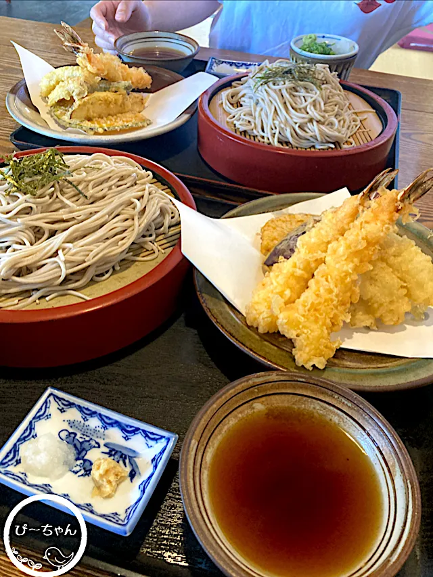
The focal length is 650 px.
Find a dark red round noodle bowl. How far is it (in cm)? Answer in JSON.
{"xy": [291, 160], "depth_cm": 66.3}
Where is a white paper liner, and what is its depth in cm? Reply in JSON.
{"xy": [155, 103], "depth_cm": 81.6}
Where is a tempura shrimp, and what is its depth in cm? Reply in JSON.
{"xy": [304, 261], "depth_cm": 53.6}
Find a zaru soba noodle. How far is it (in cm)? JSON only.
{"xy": [291, 106], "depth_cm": 73.1}
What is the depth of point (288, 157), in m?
0.662
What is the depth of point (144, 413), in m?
0.514
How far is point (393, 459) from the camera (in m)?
0.441
